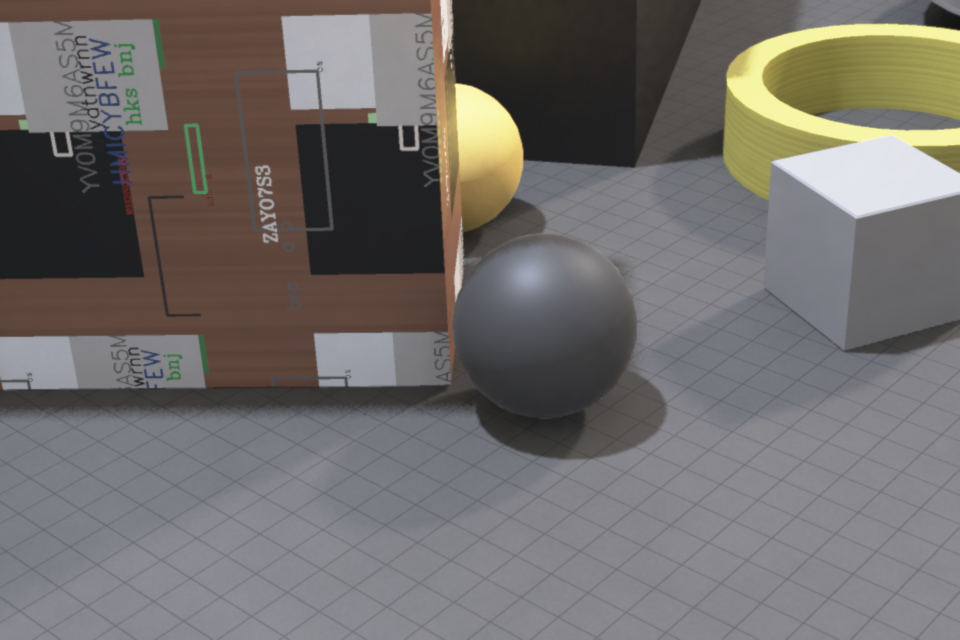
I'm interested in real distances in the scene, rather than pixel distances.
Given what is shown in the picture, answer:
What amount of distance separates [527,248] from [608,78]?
13.3 cm

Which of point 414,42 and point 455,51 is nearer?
point 414,42

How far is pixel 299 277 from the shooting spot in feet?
1.114

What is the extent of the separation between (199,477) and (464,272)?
4.10 inches

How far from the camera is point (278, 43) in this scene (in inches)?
12.33

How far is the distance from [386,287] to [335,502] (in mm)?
51

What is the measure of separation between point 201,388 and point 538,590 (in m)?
0.106

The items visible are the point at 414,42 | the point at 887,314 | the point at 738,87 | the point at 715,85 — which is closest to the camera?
the point at 414,42

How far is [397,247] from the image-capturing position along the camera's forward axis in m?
0.335

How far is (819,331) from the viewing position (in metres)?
0.368

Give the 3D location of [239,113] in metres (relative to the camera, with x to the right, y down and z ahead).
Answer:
(-0.050, -0.043, 0.321)

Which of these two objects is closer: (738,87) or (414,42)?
(414,42)

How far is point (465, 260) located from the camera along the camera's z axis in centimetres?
40.7

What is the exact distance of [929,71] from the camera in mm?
476

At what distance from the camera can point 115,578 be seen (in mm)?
297

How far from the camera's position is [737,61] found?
46.0cm

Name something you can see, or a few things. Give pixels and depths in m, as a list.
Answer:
- ball [544,325]: 0.315 m

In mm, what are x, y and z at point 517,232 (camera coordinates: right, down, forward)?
(10, -24, 420)
